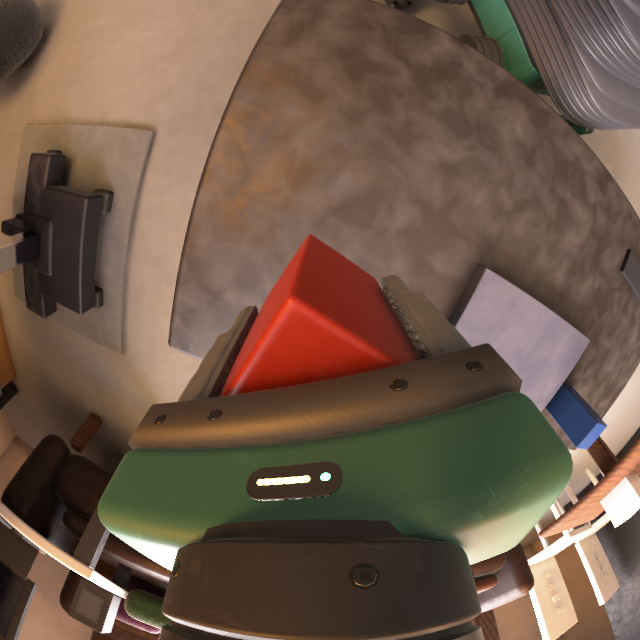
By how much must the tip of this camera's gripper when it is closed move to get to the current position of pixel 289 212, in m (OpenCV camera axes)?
(-0.035, -0.111, 0.113)

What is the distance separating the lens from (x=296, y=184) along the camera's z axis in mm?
285

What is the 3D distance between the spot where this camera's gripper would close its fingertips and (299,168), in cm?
18.3

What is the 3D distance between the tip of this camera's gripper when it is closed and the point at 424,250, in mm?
192

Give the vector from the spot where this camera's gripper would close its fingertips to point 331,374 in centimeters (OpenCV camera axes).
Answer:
(0.3, 2.5, -10.0)

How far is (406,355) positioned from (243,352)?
6.4 cm

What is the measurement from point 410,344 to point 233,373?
7.1 cm

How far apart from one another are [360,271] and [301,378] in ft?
0.39

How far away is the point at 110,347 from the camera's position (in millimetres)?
853

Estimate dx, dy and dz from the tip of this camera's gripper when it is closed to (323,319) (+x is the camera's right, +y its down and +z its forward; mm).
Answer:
(0, 8, -107)

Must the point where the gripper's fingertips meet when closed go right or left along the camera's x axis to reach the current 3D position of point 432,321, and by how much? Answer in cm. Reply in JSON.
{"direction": "right", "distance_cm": 4.6}

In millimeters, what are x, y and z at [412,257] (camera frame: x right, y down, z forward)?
(110, -74, 317)

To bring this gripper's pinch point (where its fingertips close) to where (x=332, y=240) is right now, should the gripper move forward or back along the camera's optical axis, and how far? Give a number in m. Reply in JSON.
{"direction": "forward", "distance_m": 0.126}

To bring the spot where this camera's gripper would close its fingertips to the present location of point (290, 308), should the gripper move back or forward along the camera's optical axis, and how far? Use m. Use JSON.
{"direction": "back", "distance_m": 0.109}

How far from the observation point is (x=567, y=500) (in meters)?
1.61

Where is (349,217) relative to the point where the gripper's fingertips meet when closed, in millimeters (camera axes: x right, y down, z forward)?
(32, -106, 114)

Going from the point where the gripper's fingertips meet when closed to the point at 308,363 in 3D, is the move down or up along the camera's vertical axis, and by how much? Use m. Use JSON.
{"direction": "down", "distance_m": 0.021}

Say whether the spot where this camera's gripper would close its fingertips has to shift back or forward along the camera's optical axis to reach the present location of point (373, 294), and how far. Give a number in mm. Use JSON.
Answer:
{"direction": "back", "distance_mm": 37}

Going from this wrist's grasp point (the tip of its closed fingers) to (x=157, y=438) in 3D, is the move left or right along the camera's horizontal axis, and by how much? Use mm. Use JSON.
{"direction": "left", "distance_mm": 47}

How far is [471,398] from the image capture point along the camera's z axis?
0.06 m
